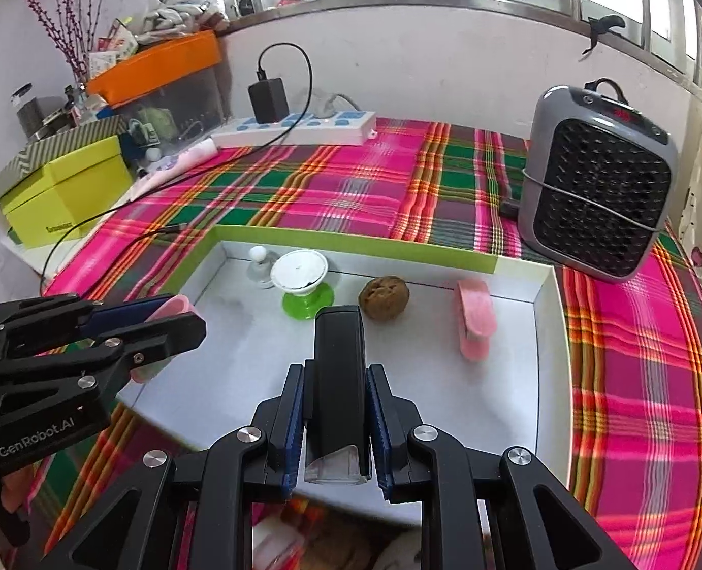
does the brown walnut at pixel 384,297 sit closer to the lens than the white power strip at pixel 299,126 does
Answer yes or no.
yes
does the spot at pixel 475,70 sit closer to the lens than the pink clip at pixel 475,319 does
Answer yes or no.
no
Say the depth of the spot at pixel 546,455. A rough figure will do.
I'd estimate 11 cm.
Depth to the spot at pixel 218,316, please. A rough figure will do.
Somewhere near 20 cm.
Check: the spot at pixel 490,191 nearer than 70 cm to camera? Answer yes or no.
yes
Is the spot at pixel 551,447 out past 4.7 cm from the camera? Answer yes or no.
yes
